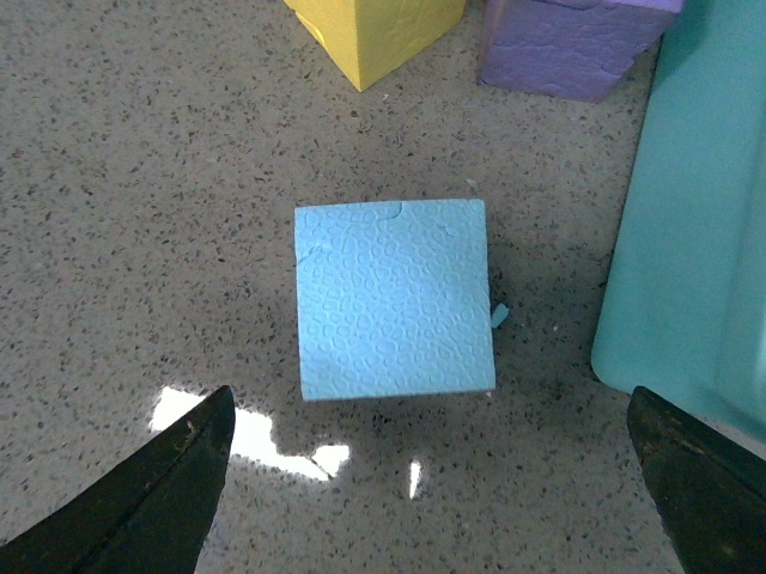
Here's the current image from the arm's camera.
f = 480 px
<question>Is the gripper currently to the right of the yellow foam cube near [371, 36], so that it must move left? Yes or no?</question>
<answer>yes</answer>
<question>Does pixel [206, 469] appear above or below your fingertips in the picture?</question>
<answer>Pixel [206, 469] appears below the fingertips in the picture.</answer>
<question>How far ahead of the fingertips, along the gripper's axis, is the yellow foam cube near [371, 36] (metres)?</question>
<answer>0.123 m or so.</answer>
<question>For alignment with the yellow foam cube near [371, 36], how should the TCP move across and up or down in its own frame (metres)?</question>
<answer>It's 0.013 m left and 0.064 m up.</answer>
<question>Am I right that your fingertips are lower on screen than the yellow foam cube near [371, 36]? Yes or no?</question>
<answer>Yes.</answer>
